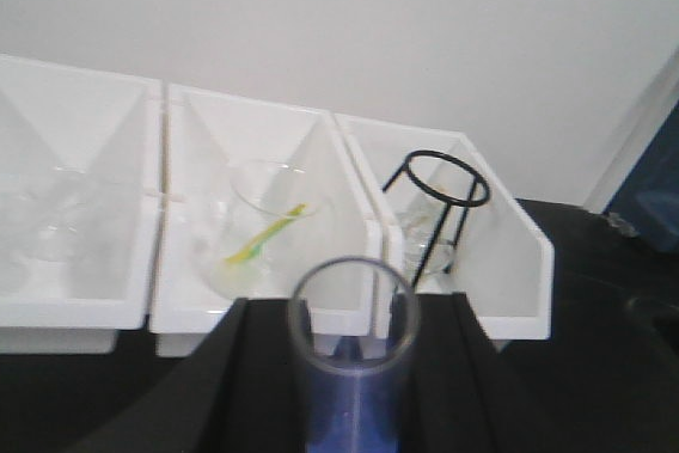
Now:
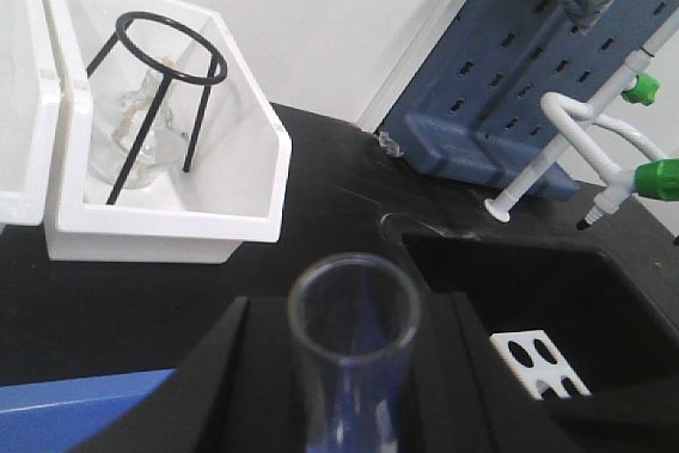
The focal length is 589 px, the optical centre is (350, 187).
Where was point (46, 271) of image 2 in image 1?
hidden
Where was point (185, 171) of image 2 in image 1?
[446, 272]
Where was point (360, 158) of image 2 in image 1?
[595, 242]
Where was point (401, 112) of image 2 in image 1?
[631, 192]
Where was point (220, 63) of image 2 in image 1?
[482, 184]
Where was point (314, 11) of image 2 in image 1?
[540, 112]
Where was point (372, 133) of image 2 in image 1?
[600, 214]
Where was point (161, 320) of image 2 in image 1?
hidden
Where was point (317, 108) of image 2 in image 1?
[544, 195]
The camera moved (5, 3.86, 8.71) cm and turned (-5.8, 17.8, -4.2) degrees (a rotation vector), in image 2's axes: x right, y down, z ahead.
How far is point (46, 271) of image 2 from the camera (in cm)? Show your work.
Match in image 1: hidden, so can't triangulate
Estimated depth ≈ 37.9 cm
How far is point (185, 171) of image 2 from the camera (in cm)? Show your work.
Match in image 1: (446, 272)
Lens distortion: small
Corrected for the turn = (446, 272) rotated by (5.8, -17.8, 4.2) degrees = (257, 211)
Parallax in x = 257 - 185 = 72 px
Pixels from centre = 257 - 350 = -93 px
Depth = (focal length * move right - pixels from centre * move ahead) / parallax = (589 * 5 - (-93) * 8.71) / 72 = (2945 - (-810.03)) / 72 = 3755.03 / 72 = 52.2 cm
